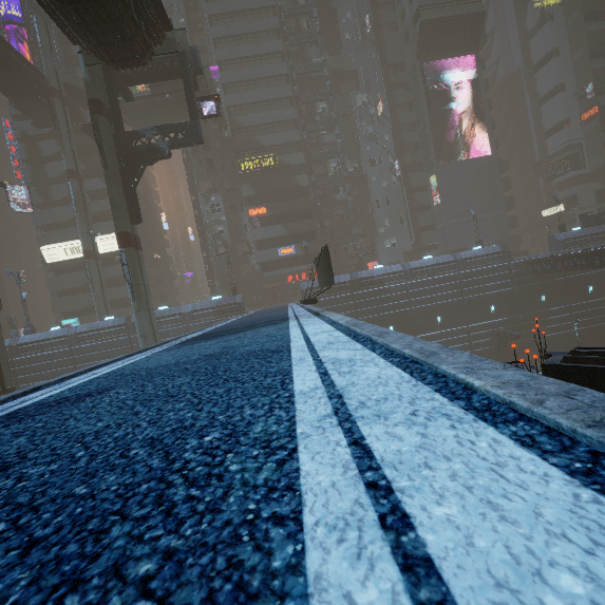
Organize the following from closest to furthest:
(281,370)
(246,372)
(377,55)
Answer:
(281,370) → (246,372) → (377,55)

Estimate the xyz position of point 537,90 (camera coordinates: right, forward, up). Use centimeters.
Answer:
(4321, 6177, 3884)

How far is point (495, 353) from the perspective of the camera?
3737 cm

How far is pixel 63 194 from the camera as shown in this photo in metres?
46.4

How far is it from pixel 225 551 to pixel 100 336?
40964mm

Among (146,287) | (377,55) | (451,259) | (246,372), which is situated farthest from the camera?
(377,55)

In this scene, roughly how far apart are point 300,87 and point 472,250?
34.5 m

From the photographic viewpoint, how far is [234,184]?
48.5m

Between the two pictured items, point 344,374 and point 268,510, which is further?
point 344,374

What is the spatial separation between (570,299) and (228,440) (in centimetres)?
4761

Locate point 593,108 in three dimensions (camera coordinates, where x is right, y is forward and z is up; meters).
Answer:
(47.81, 55.05, 31.78)

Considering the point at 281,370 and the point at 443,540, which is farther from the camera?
the point at 281,370

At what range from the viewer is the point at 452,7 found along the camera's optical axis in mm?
45087

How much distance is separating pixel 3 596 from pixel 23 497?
2.10ft

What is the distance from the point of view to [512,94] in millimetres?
67946

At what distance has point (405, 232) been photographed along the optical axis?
4950cm

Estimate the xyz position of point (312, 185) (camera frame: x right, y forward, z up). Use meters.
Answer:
(1.37, 47.31, 16.29)

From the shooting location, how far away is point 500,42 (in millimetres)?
68419

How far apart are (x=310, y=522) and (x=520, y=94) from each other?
88148mm

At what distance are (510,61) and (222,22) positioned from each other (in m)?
57.1

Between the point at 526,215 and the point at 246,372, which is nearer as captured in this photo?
the point at 246,372

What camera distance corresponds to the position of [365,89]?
49.0 metres

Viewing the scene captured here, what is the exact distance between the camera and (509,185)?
51626 mm
